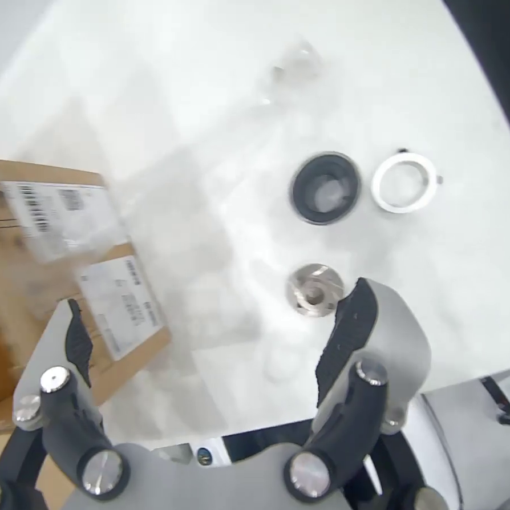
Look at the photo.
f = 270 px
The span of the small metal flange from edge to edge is 5.8 centimetres.
